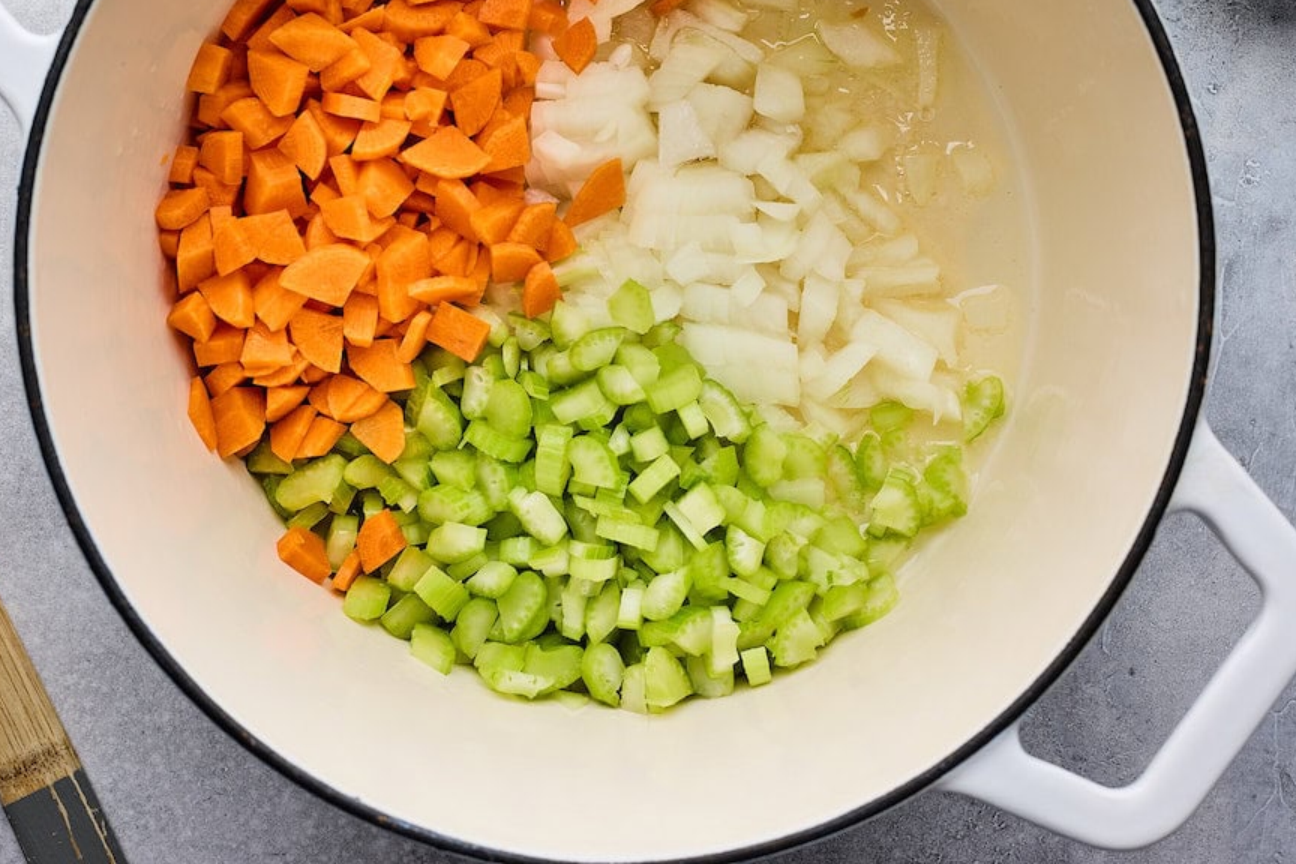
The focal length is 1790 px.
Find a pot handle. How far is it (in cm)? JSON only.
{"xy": [1211, 708], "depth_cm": 40.1}
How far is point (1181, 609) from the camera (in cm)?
48.7
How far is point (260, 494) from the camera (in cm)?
46.6
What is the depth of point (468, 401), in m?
0.46
